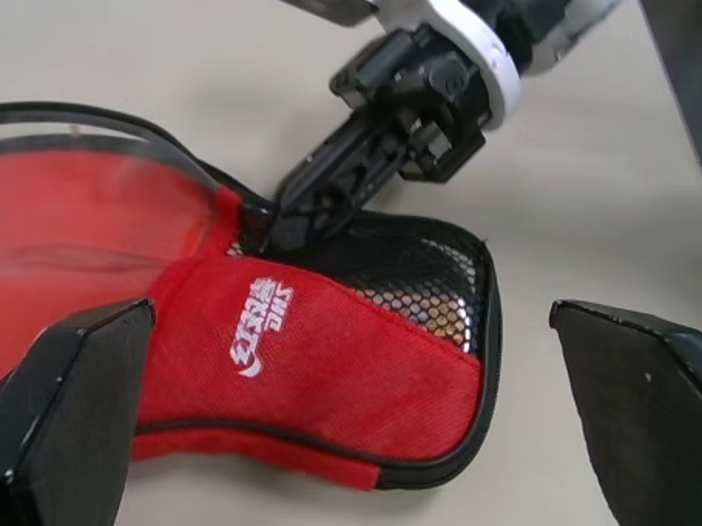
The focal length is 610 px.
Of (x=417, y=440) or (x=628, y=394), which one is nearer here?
(x=628, y=394)

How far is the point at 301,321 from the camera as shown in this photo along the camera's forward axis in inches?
7.83

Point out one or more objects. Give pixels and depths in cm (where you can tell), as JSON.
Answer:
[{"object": "black mesh pocket", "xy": [438, 281]}, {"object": "table tennis paddle", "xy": [11, 242], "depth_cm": 22.8}]

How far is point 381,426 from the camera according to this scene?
18.8 cm

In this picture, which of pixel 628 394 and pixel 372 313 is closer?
pixel 628 394

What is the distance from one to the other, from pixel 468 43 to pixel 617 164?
156 mm

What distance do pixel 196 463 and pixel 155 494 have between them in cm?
1.6

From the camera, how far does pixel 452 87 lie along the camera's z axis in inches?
9.00

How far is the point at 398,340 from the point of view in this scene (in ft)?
0.66

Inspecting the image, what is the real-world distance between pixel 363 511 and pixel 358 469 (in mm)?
23

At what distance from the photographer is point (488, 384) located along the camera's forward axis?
0.20 meters

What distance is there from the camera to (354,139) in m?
0.24

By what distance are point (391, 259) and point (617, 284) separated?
11.2 centimetres

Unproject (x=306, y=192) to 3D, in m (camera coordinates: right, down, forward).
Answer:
(-0.017, -0.027, 0.235)

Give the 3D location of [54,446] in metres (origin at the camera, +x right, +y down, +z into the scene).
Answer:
(-0.031, 0.020, 0.062)

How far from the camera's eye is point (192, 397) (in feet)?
0.60

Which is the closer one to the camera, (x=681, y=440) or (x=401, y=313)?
(x=681, y=440)

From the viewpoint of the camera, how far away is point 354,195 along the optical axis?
0.24 m
